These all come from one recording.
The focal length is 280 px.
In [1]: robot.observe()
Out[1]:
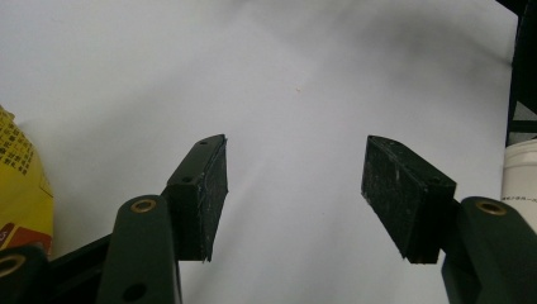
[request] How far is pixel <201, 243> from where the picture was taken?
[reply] 7.6 centimeters
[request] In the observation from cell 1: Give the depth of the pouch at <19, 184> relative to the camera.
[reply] 8.5 centimeters
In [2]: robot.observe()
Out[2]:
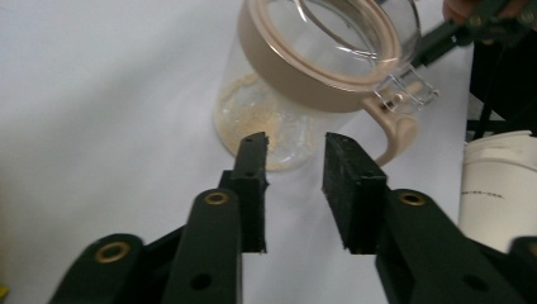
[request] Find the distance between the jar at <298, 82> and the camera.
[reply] 11.9 centimeters
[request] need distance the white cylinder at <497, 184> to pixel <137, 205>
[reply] 27.3 centimeters
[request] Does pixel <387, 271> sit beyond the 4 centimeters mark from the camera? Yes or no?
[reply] Yes
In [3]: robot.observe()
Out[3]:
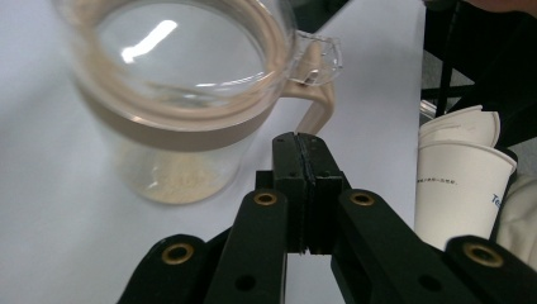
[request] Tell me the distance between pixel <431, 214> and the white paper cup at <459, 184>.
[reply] 3.1 centimeters
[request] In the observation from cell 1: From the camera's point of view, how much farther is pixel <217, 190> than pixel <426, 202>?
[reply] 2.2 centimeters
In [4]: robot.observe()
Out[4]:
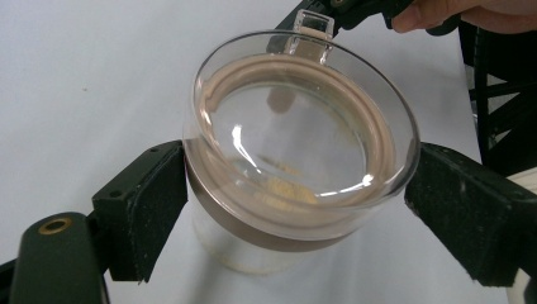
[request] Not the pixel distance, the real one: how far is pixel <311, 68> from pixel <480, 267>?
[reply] 8.0 centimeters
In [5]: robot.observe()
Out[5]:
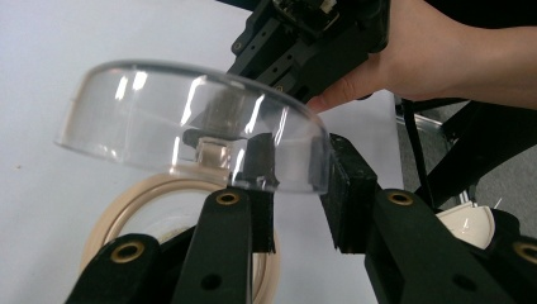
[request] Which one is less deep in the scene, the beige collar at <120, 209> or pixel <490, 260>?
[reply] Pixel <490, 260>
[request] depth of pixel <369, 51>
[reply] 14.1 centimeters
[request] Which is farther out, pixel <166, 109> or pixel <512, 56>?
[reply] Pixel <512, 56>
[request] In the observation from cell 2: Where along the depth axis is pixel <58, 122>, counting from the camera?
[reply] 15.8 centimeters
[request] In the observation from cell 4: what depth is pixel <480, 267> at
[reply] 7.2 centimeters
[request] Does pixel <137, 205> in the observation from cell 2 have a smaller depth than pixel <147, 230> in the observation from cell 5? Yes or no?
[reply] Yes
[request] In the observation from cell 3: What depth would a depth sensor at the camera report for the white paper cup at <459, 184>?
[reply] 20.5 centimeters
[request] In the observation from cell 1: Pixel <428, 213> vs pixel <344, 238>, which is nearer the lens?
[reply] Pixel <428, 213>
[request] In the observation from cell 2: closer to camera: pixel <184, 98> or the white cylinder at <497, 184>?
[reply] Pixel <184, 98>
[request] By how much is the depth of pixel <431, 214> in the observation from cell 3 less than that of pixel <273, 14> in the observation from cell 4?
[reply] 7.9 centimeters
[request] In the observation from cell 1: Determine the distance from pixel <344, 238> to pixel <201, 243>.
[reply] 12.7 centimeters
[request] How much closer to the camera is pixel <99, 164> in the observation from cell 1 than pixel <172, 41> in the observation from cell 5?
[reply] 15.2 centimeters
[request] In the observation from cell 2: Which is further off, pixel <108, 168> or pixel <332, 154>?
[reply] Pixel <108, 168>
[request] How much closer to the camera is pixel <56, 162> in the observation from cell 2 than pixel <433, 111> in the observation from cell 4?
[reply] 11.1 centimeters
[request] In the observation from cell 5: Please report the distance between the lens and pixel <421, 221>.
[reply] 6.4 centimeters
